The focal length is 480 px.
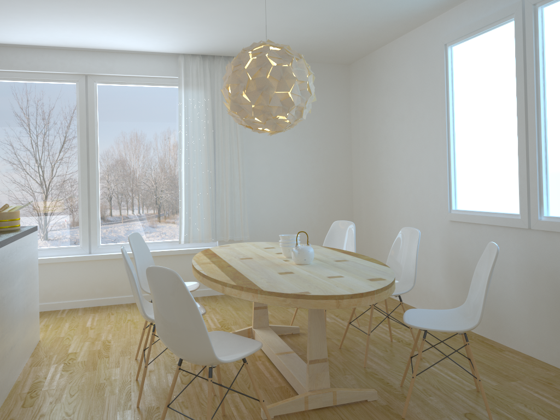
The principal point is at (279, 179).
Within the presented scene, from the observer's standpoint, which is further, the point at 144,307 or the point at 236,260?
the point at 236,260

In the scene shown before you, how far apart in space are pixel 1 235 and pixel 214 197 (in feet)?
8.02

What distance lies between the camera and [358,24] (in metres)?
4.49

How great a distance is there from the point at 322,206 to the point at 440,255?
183cm

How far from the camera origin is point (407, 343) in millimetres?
3708

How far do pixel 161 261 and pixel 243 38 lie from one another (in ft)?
8.34

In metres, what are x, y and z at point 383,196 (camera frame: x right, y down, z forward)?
(1.13, 0.18, 5.30)

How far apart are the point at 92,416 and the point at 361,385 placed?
1.56 m

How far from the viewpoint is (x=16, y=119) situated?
16.4 ft

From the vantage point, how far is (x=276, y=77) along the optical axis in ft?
9.93

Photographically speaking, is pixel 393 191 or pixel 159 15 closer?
pixel 159 15

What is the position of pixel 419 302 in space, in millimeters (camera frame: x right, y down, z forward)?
(1346, 1192, 4683)

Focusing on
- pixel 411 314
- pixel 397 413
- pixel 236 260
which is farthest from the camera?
pixel 236 260

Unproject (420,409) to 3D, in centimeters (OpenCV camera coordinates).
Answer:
(77, 126, 264)

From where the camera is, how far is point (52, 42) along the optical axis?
4.80 metres

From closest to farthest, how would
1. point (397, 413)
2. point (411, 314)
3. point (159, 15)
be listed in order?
1. point (397, 413)
2. point (411, 314)
3. point (159, 15)

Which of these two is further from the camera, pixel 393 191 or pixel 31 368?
pixel 393 191

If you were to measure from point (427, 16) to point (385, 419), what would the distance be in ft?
10.9

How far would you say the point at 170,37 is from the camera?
186 inches

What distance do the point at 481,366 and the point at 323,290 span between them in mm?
1592

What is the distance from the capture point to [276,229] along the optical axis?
572 centimetres

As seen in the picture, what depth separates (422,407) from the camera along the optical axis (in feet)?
8.76

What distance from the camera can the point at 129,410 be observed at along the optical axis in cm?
271
